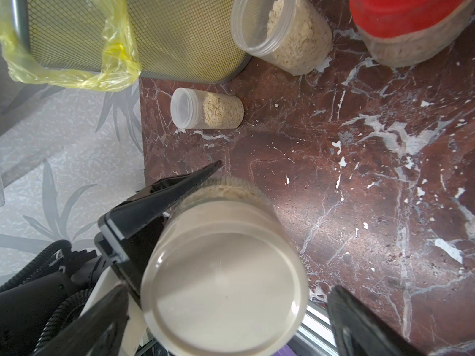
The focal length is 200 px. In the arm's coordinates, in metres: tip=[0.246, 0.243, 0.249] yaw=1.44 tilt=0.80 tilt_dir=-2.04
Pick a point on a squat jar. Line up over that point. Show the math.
Squat jar: at (222, 271)
Where the gripper would land: (228, 292)
Gap right in the picture ~ -0.002 m
Gap up in the picture ~ 0.010 m
Picture right, in the arm's axes = (cos(yaw), sin(yaw)) = (cos(1.44), sin(1.44)) = (0.130, 0.991)
Picture up, in the arm's axes = (-sin(yaw), cos(yaw)) = (-0.991, 0.130)
Move = gap right * picture right + gap up * picture up = -0.002 * (0.130, 0.991) + 0.010 * (-0.991, 0.130) = (-0.010, -0.001) m
Goal = tip + move = (0.246, 0.243) + (-0.010, -0.001) = (0.236, 0.242) m
Distance to move = sqrt((-0.010)**2 + (-0.001)**2) = 0.010 m
Lined up before moving (within 0.02 m)? 0.010 < 0.02, so yes
